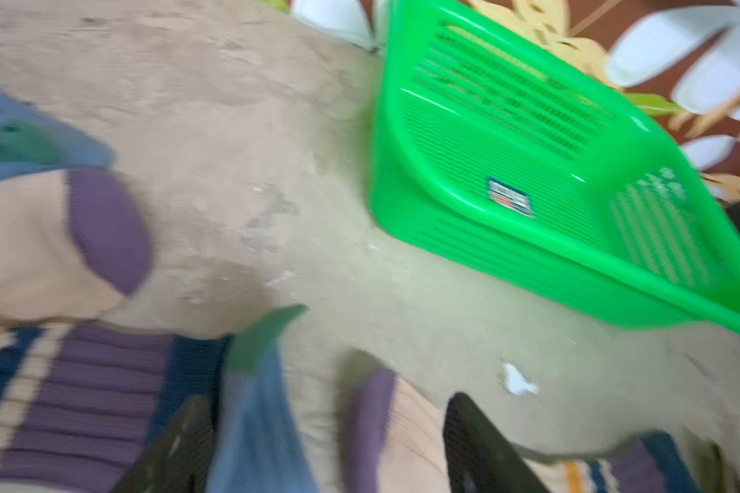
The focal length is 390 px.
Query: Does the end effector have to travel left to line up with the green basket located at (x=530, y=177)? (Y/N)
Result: N.
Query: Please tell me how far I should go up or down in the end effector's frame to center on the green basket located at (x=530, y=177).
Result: 9.3 cm down.
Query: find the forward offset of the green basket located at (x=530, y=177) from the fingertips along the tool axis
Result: Approx. 34.8 cm.
